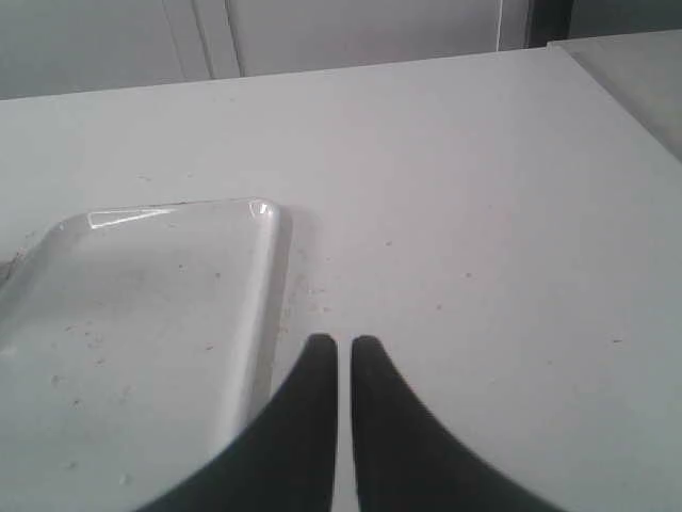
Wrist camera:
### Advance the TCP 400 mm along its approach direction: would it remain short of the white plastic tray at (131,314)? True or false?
false

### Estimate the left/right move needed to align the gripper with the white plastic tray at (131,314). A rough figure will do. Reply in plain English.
The lateral move that lines the hand up with the white plastic tray at (131,314) is 143 mm to the left.

